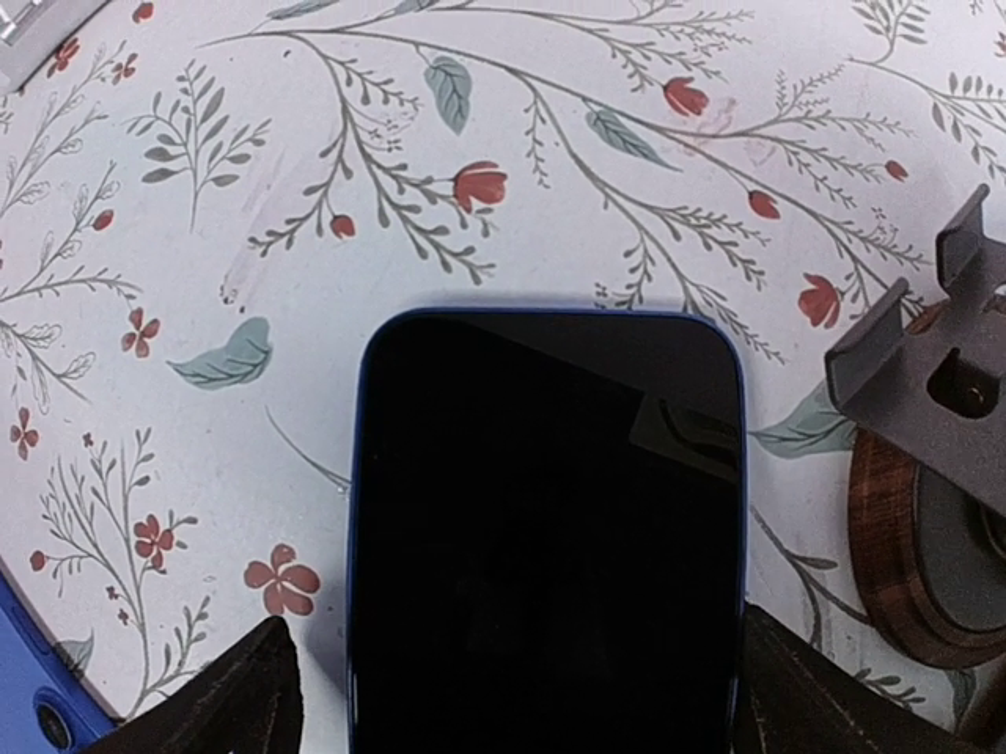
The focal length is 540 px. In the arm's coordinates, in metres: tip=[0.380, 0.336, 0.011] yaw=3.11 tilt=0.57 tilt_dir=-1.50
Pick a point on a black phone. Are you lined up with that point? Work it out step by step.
Black phone: at (546, 522)
Where the gripper would land: (512, 647)
Gap right in the image ~ 0.006 m
Gap up in the image ~ 0.025 m
Image right, in the arm's axes = (cos(yaw), sin(yaw)) = (cos(3.11), sin(3.11)) = (-1.000, 0.032)
Image up, in the arm's axes = (-sin(yaw), cos(yaw)) = (-0.032, -1.000)
Move = gap right * image right + gap up * image up = 0.006 * (-1.000, 0.032) + 0.025 * (-0.032, -1.000) = (-0.007, -0.025) m
Goal = tip + move = (0.380, 0.336) + (-0.007, -0.025) = (0.373, 0.311) m
Length of the move = sqrt((-0.007)**2 + (-0.025)**2) = 0.026 m
Lined up (within 0.02 m)? 0.026 >= 0.02, so no
